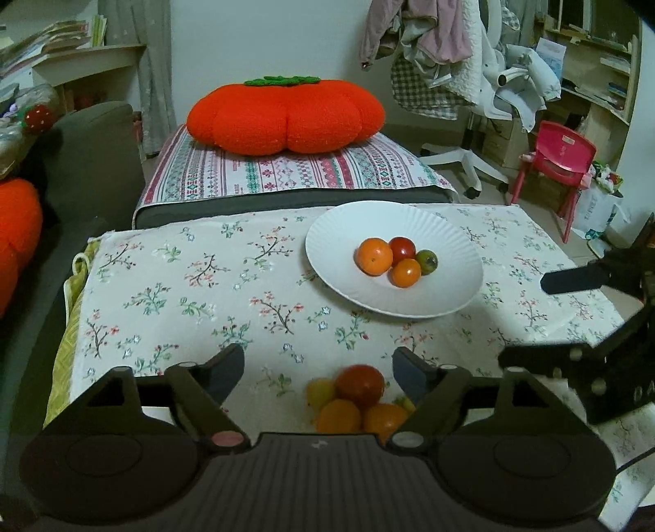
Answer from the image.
Pulled directly away from the camera, would the tomato at column 360, row 383 lead the way ahead of the orange at column 373, row 257?
A: yes B: no
Answer: B: no
If the camera fired its flash, would the tomato at column 360, row 383 catch more of that light than the orange at column 373, row 257?
A: yes B: no
Answer: A: yes
